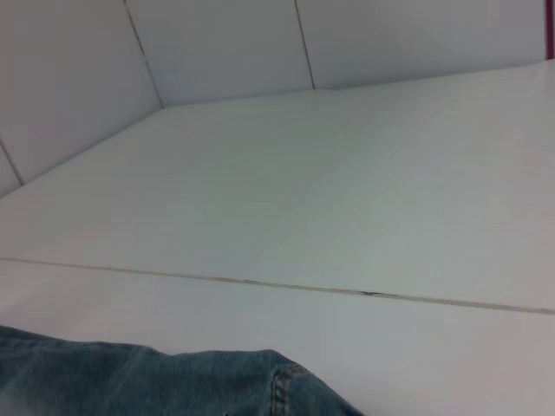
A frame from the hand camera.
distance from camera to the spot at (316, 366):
33.4 centimeters
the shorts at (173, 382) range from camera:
32.8 centimeters
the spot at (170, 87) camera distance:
111.0 centimeters
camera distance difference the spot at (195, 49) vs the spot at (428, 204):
54.4 centimeters
